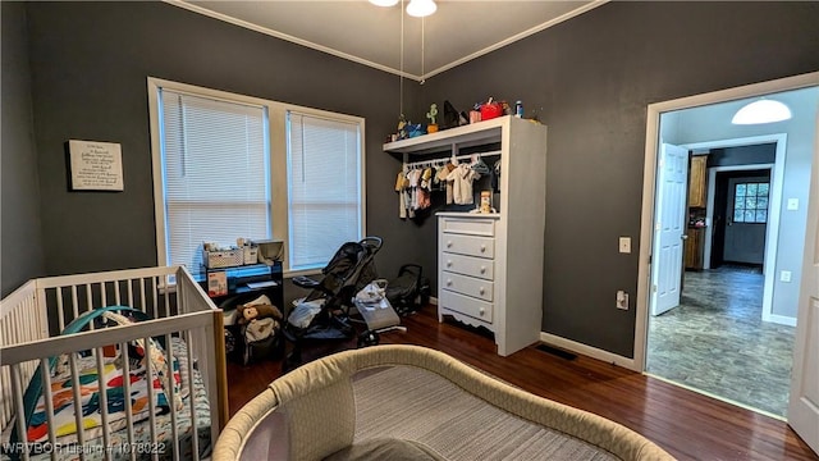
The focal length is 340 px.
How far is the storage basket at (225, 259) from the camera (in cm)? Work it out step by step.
Endpoints: (202, 260), (243, 257)
True span ≈ 32.9 cm
Span in pixels = sqrt((243 - 202)^2 + (260 - 257)^2) = 41 px
Depth = focal length * true span / span in pixels = 340 * 32.9 / 41 = 272.8 cm
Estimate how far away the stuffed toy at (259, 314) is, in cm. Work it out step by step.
Endpoints: (237, 316), (281, 314)
True span ≈ 35.3 cm
Span in pixels = sqrt((281 - 237)^2 + (316 - 314)^2) = 44 px
Depth = focal length * true span / span in pixels = 340 * 35.3 / 44 = 272.8 cm
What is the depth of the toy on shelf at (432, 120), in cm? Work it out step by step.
Endpoints: (431, 103), (432, 133)
True span ≈ 32.1 cm
Span in pixels = sqrt((432 - 431)^2 + (133 - 103)^2) = 30 px
Depth = focal length * true span / span in pixels = 340 * 32.1 / 30 = 363.8 cm
